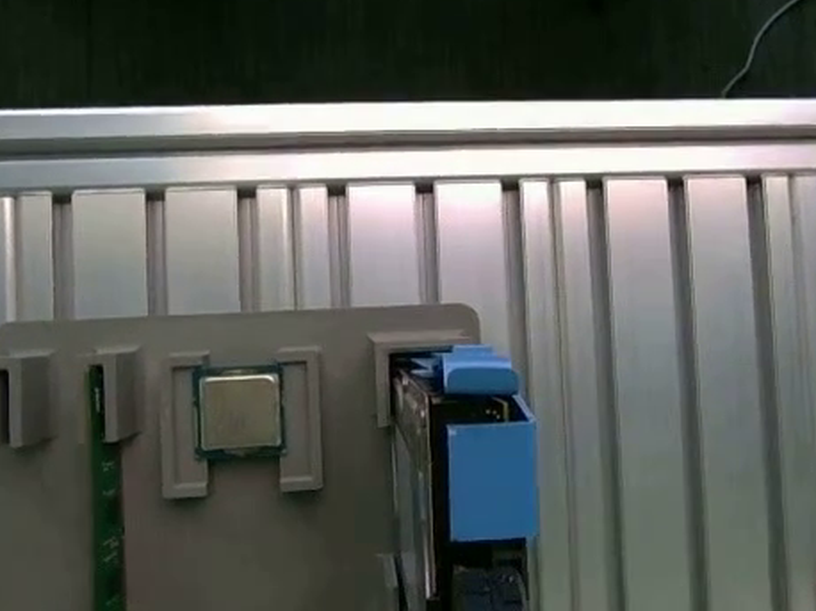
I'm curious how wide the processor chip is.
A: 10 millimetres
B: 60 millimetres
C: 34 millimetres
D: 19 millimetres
C: 34 millimetres
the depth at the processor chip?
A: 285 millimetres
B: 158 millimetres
A: 285 millimetres
